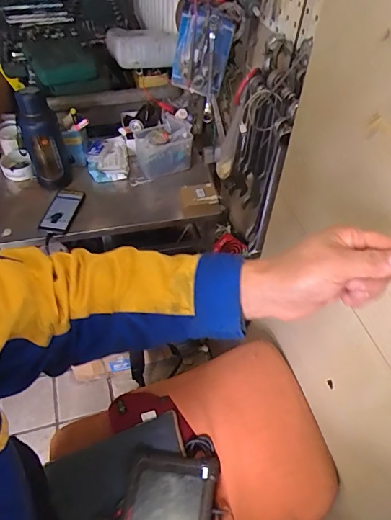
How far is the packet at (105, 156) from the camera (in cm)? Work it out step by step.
Edge pixels: (107, 138), (107, 182)
Actual span: about 13.6 cm
Apparent span = 182 - 138 = 44 px
Focal length: about 420 px
Distance from the camera = focal length * actual span / apparent span = 420 * 13.6 / 44 = 129.8 cm
